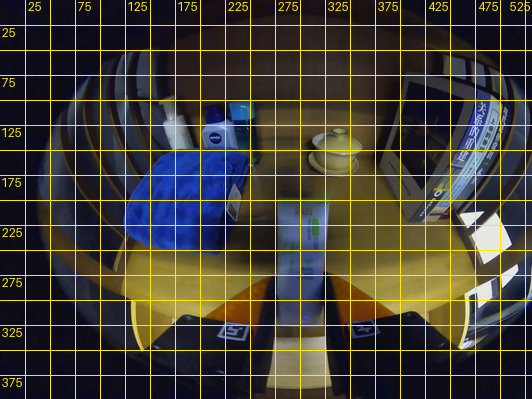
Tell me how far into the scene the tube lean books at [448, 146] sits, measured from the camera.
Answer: 4.7 in
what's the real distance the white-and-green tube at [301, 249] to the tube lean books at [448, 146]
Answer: 8.4 in
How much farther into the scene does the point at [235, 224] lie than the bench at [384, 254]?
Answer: 2.8 in
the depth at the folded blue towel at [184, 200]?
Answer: 8.6 in
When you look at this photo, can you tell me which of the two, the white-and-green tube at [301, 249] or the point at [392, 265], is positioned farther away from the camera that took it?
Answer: The point at [392, 265]
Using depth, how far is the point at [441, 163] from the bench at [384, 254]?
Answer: 6.1 in
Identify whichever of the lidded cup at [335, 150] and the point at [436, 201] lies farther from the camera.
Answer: The lidded cup at [335, 150]
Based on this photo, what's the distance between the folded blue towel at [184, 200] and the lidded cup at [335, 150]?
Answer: 9.3 in
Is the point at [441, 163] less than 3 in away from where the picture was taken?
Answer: No
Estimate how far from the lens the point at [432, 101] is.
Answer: 4.8 in
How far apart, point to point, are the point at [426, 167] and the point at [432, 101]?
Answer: 4.4 in
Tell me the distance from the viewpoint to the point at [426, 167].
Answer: 6.6 in
